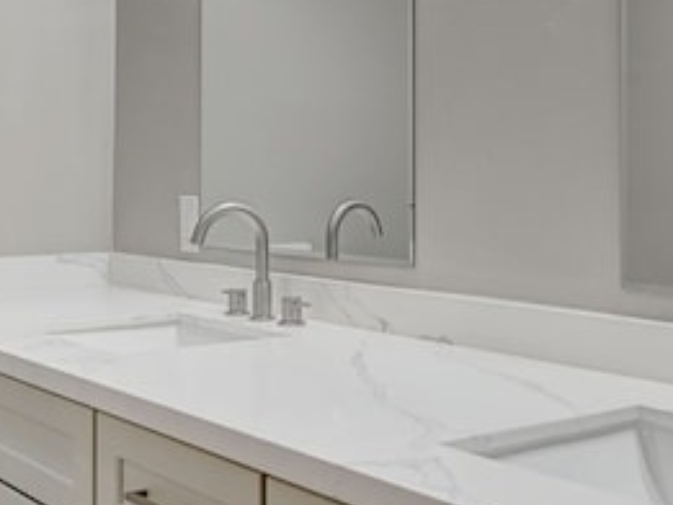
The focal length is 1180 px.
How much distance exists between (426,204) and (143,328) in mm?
682

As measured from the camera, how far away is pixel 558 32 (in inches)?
69.9

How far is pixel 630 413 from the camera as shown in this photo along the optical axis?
4.69ft

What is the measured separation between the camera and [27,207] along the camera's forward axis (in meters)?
2.99

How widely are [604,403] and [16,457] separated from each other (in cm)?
98

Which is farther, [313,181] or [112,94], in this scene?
[112,94]

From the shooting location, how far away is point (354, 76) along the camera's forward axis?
2.23 meters

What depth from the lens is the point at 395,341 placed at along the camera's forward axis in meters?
2.04

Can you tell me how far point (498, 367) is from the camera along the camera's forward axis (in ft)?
5.72

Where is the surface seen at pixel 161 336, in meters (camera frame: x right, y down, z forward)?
(-0.34, 0.16, 2.40)

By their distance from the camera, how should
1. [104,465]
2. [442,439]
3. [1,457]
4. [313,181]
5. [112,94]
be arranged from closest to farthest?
[442,439]
[104,465]
[1,457]
[313,181]
[112,94]

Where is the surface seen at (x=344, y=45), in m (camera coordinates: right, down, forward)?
(0.02, -0.40, 2.26)

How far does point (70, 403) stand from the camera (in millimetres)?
1763

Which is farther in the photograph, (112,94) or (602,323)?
(112,94)

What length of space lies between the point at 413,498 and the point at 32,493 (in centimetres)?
100

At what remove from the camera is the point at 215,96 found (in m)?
2.69

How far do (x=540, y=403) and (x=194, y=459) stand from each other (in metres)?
0.43

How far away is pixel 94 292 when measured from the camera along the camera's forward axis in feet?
9.74

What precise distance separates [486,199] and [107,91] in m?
1.46

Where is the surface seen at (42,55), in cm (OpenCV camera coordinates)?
(-72, -49, 300)

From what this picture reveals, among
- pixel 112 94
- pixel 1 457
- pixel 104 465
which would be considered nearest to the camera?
pixel 104 465

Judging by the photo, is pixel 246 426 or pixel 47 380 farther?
pixel 47 380

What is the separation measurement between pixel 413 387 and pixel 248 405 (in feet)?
0.80
